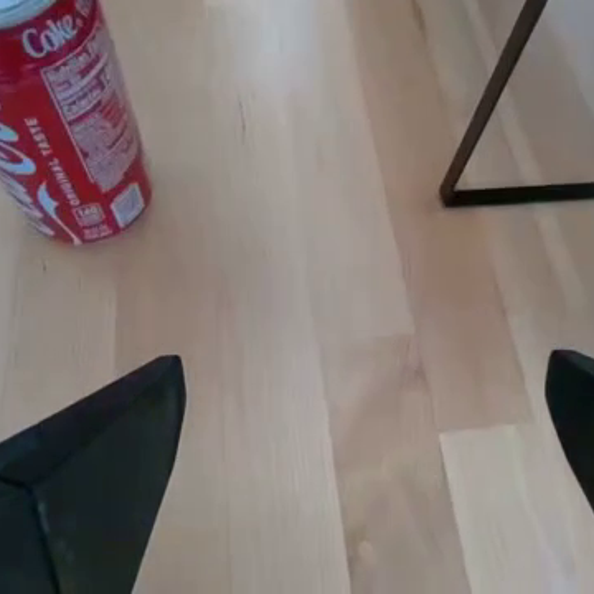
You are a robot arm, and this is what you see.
fingertip-to-red can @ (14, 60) distance = 0.152 m
